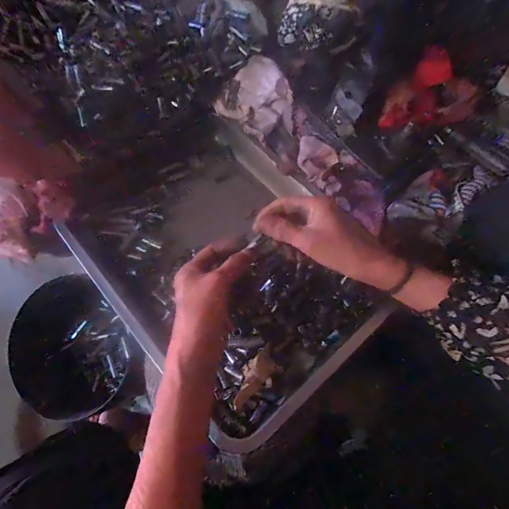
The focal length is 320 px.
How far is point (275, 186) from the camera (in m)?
0.377
